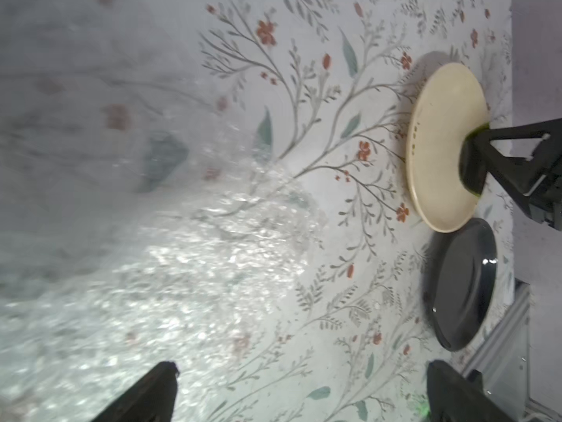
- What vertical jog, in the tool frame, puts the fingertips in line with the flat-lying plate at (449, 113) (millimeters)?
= 59 up
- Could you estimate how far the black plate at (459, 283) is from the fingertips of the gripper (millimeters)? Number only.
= 303
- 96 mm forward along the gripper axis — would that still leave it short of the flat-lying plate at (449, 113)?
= Yes
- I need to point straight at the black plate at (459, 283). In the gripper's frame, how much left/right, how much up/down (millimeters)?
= 187 right / 125 down
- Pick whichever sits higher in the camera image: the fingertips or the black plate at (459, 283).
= The black plate at (459, 283)
